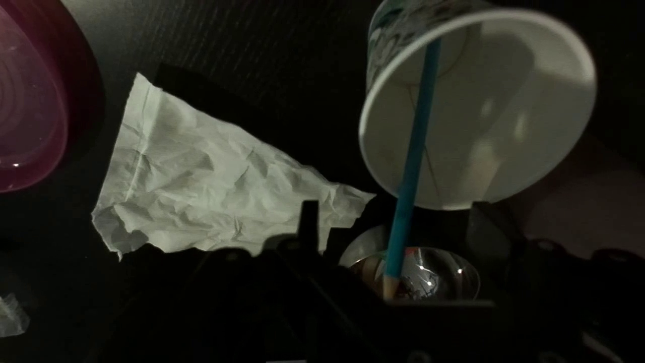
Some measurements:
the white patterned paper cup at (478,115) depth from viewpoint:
19.0 cm
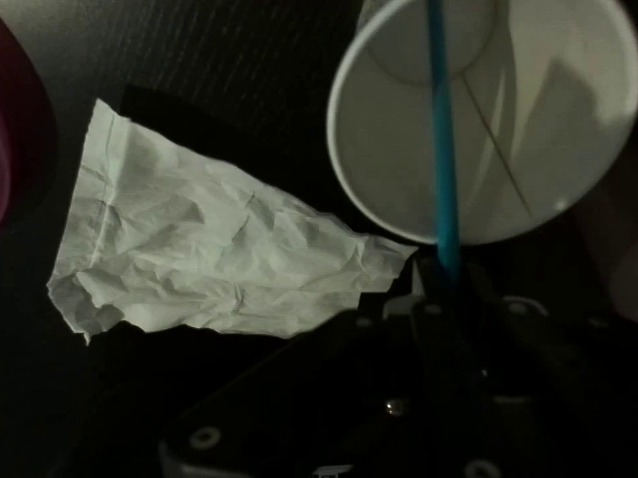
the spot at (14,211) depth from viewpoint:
29.4 cm
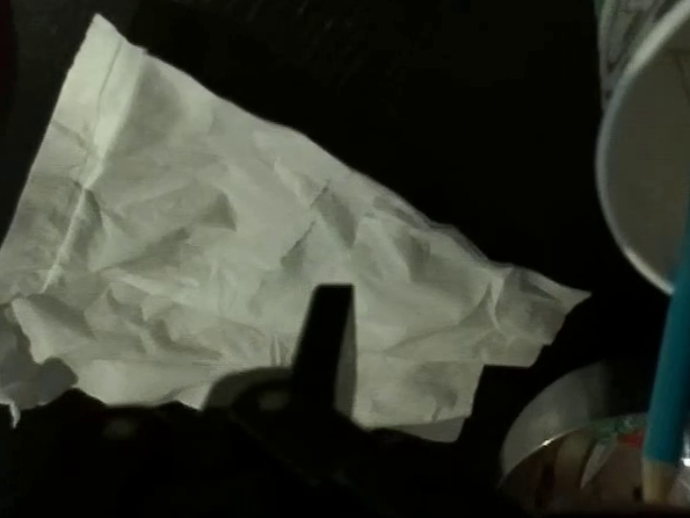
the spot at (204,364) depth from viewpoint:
36.1 cm
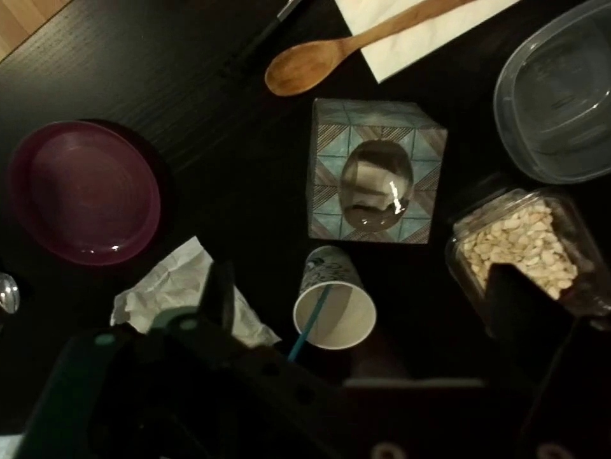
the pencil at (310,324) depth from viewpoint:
51.9 cm
